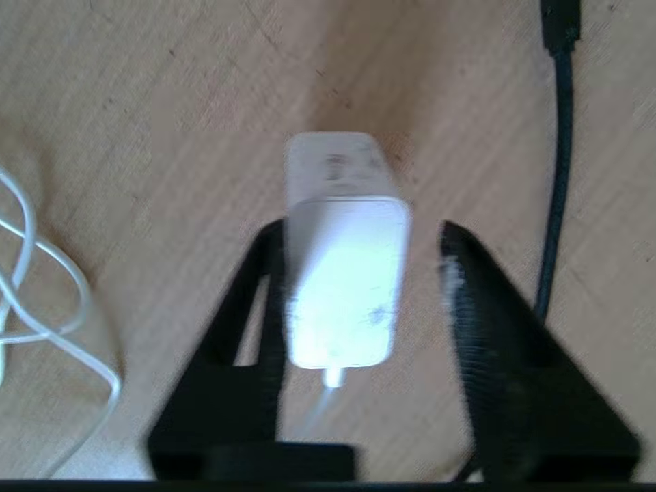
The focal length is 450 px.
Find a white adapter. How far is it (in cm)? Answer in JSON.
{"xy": [349, 217], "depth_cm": 10.7}
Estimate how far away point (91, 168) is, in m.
0.150
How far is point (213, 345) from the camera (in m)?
0.091
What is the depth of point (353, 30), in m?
0.142
